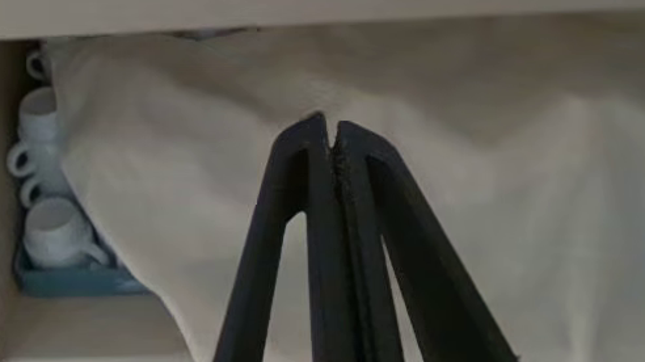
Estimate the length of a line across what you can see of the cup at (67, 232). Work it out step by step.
True span ≈ 7.3 cm
Edges: (67, 200), (67, 268)
Span in the image = 268 - 200 = 68 px
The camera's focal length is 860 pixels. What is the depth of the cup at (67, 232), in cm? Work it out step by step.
Depth = focal length · true span / span in the image = 860 · 7.3 / 68 = 92.3 cm
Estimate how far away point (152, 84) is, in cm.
85.5
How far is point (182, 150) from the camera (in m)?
0.840
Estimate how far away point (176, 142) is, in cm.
84.2
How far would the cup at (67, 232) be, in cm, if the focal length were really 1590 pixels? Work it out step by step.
Depth = focal length · true span / span in the image = 1590 · 7.3 / 68 = 170.7 cm
